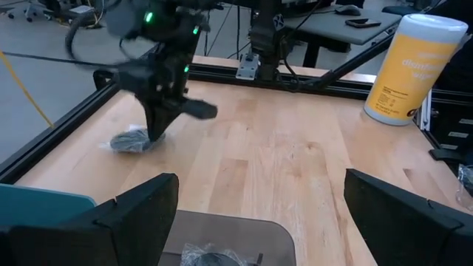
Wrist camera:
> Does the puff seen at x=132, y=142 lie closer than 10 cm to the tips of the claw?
No.
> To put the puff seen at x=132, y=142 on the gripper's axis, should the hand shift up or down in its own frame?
Down.
